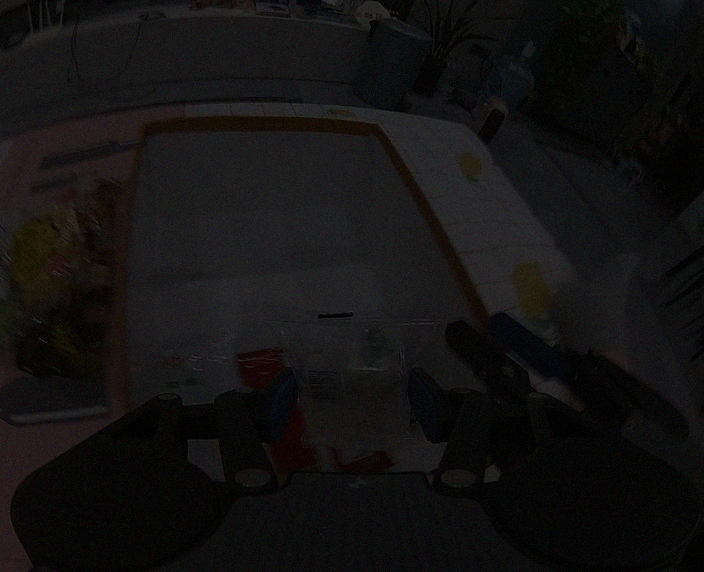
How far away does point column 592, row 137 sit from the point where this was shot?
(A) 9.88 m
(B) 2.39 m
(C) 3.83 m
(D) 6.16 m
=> (B)
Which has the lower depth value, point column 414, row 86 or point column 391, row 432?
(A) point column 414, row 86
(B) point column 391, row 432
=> (B)
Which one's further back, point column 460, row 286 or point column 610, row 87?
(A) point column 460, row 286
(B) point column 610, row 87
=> (B)
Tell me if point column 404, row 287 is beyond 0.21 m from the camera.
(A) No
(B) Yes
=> (B)
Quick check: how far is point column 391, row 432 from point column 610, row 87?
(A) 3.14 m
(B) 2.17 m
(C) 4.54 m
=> (A)
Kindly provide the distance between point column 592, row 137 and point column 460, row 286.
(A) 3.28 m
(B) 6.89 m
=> (A)
